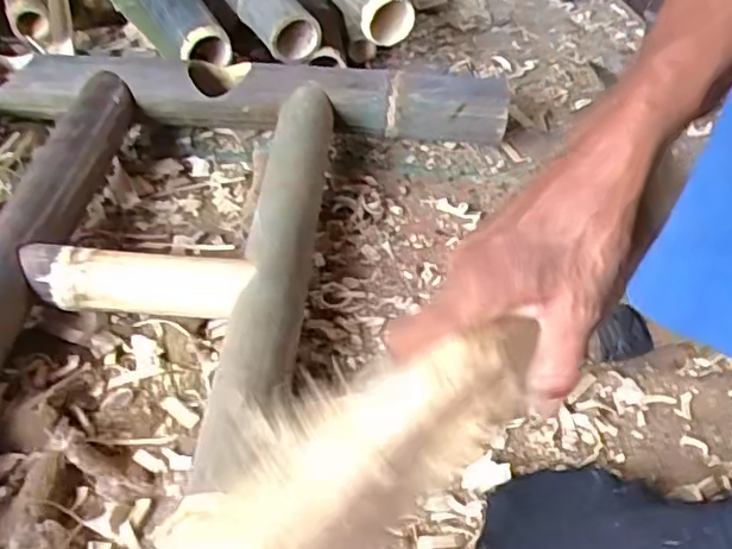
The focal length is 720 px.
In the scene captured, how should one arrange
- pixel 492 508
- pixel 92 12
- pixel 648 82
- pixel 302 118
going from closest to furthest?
pixel 648 82 → pixel 492 508 → pixel 302 118 → pixel 92 12

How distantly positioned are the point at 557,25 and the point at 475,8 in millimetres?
130

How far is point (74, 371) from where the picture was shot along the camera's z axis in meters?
0.58

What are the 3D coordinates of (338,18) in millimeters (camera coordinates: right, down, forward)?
(-36, -333, 931)

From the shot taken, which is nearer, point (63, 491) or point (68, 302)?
point (63, 491)

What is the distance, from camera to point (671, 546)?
0.42 m

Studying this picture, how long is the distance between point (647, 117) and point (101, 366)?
0.45m

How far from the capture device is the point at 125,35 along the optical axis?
983mm

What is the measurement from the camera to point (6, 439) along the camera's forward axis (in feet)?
1.72

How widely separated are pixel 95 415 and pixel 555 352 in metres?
0.37

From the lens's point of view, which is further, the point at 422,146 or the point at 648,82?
the point at 422,146

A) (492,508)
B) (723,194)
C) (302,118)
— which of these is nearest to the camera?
(723,194)

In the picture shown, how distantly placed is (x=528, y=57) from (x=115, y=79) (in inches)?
22.16

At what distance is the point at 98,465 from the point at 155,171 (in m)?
0.36

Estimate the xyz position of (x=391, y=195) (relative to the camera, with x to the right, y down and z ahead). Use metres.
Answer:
(0.027, -0.084, 0.764)

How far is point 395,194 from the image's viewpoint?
0.77 m

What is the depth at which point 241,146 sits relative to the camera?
838mm

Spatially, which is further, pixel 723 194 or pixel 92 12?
pixel 92 12

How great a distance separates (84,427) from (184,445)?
0.08m

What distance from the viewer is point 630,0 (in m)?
1.16

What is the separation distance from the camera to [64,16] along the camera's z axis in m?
0.96

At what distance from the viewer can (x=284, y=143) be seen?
2.286 feet

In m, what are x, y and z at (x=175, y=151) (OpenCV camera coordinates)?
(-0.213, -0.138, 0.804)
